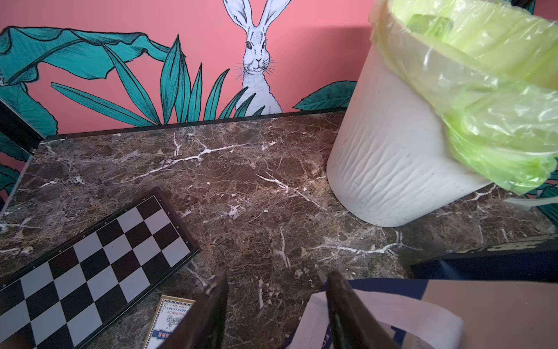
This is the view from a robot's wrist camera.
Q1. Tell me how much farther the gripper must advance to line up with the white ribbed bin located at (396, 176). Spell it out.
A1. one hundred eighty-six millimetres

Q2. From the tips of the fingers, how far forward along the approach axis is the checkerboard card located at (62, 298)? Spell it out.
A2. one hundred one millimetres

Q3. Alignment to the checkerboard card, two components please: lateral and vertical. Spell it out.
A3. two hundred eighty-nine millimetres to the left / one hundred eighty-one millimetres down

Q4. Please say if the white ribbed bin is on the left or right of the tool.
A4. right

